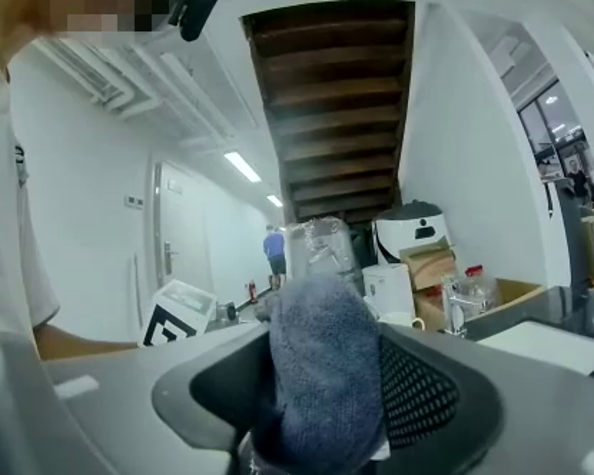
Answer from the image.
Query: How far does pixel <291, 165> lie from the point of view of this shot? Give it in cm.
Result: approx. 220 centimetres
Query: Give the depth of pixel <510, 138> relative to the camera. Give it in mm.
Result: approx. 713 millimetres
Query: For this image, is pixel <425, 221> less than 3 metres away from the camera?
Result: yes
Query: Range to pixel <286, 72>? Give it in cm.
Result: approx. 142 centimetres
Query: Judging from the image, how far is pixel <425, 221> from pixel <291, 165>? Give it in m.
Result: approx. 1.44 metres
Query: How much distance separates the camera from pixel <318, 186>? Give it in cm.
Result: approx. 243 centimetres
